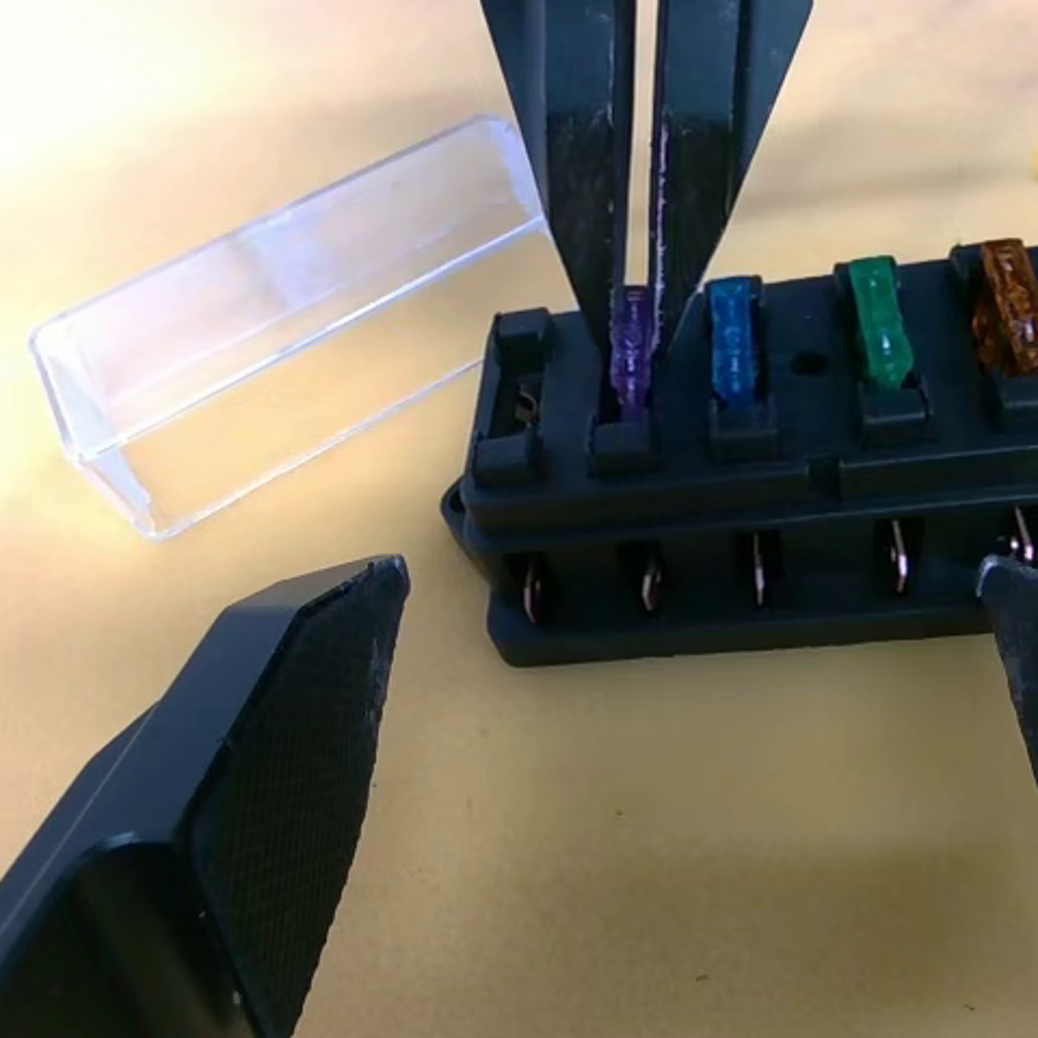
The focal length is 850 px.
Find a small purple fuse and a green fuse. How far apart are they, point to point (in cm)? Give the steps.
Small purple fuse: at (628, 373), depth ≈ 10.6 cm
Green fuse: at (887, 362), depth ≈ 10.0 cm
Gap across the image ≈ 3.1 cm
Depth gap = 10.6 - 10.0 = 0.6 cm
Distance = sqrt(gap across the image^2 + depth gap^2) = sqrt(3.1^2 + 0.6^2) = 3.2 cm
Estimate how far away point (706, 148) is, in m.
0.092
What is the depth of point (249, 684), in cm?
6.6
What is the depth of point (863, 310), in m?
0.104
